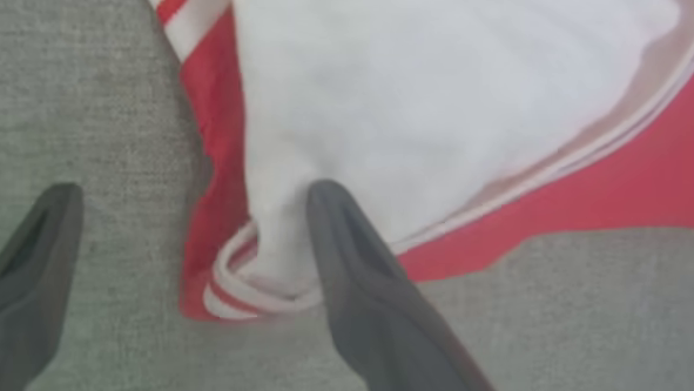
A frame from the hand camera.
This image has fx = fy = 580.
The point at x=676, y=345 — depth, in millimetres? Maybe 234 millimetres.
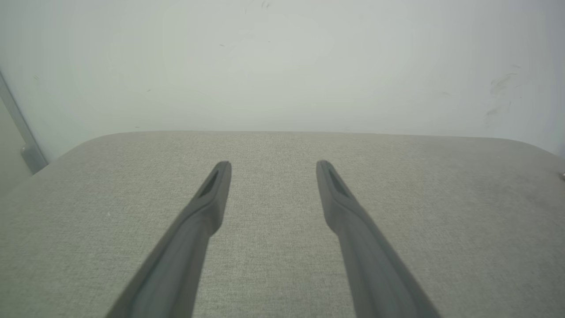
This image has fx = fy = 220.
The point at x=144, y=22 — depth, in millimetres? Maybe 509 millimetres.
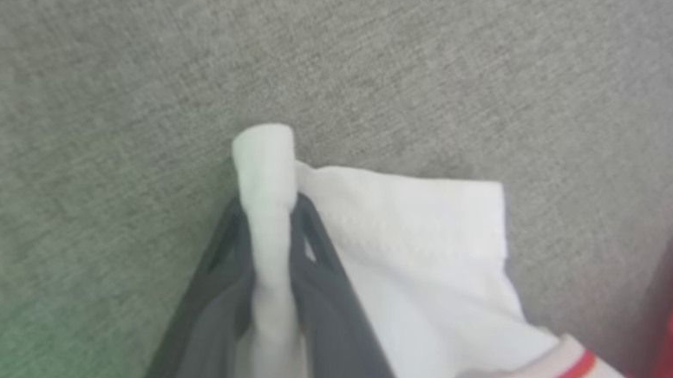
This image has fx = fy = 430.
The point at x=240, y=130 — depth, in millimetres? Maybe 95 millimetres.
